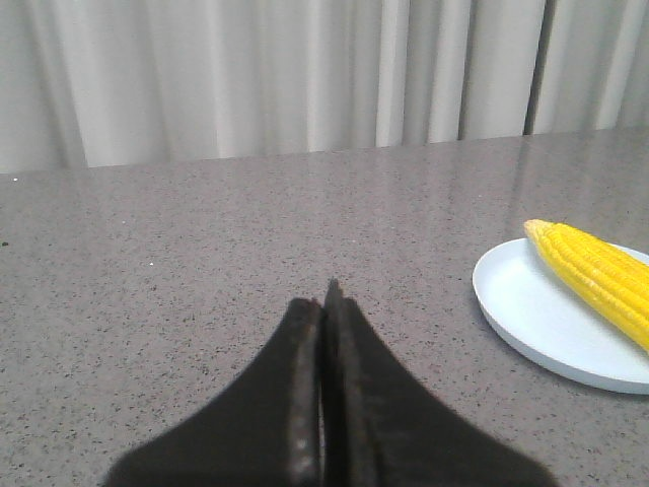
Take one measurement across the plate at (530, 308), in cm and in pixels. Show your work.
Actual span ≈ 15.2 cm
Edges: (482, 257), (623, 392)
Span in the image = √((623 - 482)² + (392 - 257)²) = 195 px
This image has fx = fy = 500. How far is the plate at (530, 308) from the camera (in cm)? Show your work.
Distance = focal length × actual span / span in the image = 500 × 15.2 / 195 = 39.0 cm
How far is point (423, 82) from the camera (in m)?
0.765
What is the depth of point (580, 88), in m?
0.813
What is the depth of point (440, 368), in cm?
35.2
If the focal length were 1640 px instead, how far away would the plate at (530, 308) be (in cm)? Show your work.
Distance = focal length × actual span / span in the image = 1640 × 15.2 / 195 = 127.8 cm
